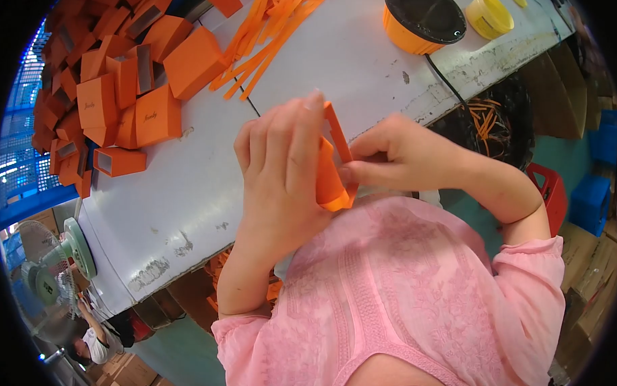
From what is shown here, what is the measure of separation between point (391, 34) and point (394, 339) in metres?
0.370

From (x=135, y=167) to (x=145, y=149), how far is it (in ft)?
0.169

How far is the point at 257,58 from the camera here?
0.257m

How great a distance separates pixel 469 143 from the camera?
48.1 cm

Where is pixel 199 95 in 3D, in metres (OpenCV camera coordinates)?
(-0.178, -0.157, 0.276)

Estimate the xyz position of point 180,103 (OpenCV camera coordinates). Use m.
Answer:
(-0.219, -0.151, 0.280)

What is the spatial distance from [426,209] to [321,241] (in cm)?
16.9

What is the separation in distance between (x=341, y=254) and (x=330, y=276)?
1.47 inches

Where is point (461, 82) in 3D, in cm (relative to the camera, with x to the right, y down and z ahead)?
(24.0, -17.5, 22.6)

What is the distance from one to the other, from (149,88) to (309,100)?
36.2 cm

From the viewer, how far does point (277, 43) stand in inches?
9.80

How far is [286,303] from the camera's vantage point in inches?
9.00

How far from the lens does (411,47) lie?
0.212 m

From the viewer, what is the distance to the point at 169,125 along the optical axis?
0.851 ft

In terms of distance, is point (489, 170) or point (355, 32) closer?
point (489, 170)

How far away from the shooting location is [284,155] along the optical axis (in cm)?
14.1

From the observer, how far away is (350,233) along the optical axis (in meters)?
0.290

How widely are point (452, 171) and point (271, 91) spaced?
0.248 metres

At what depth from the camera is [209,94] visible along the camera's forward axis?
27.4 centimetres
